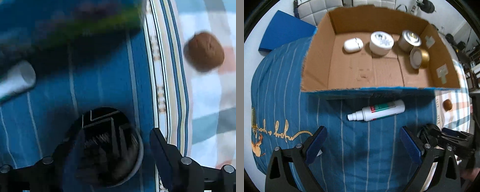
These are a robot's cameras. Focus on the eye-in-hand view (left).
Estimate, in the real 3D scene, the distance from the black round brush at [107, 146] to the brown ball at [203, 51].
Answer: 5 inches
Roughly how much farther back than the black round brush at [107, 146] is the spot at pixel [77, 67]?
Answer: 1 inch
What depth does the camera see the brown ball at [203, 51] at?
Answer: 5 inches
what depth is the spot at pixel [145, 106] at
Answer: 6 inches
Determine the distance from the spot at pixel [145, 106] to the spot at pixel [77, 67].
Answer: 3 inches
Guess how far the spot at pixel [150, 77] is from the lens.
Answer: 6 inches
Let me check the distance from the spot at pixel [206, 121] to the spot at pixel [110, 15].
Answer: 5 inches
